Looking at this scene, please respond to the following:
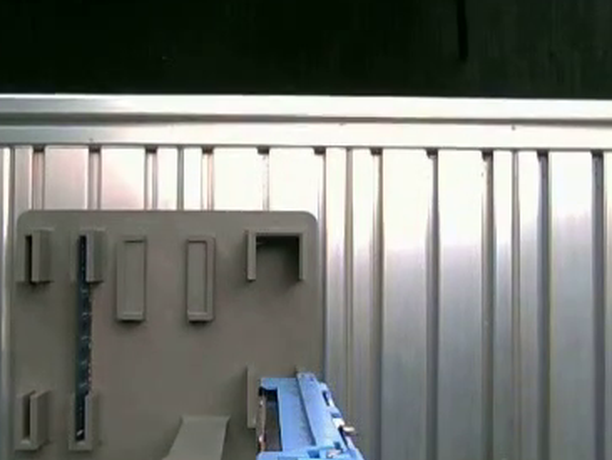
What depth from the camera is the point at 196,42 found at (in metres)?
1.228

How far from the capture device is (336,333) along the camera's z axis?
0.463 metres

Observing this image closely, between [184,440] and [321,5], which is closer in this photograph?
[184,440]

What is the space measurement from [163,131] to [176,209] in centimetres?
5.7

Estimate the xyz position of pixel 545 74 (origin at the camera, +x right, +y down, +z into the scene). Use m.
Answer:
(0.446, -0.289, 1.264)

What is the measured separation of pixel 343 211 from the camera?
0.468 m

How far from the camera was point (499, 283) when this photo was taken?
0.473 m

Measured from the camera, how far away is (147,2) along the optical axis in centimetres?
123.0

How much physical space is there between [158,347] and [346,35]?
3.051ft

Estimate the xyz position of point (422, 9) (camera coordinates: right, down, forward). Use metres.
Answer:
(0.215, -0.410, 1.256)

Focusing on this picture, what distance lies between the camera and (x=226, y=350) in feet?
1.462

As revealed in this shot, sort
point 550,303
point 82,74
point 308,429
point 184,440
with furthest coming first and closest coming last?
point 82,74, point 550,303, point 184,440, point 308,429

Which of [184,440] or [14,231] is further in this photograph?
[14,231]

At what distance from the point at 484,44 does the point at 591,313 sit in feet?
2.921

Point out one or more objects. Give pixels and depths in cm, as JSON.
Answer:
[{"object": "grey fixture plate", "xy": [171, 328], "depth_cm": 44.3}]

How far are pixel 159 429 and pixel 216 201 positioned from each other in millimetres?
161

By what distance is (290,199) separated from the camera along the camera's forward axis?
1.526ft

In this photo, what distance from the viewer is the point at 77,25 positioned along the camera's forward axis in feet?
4.008
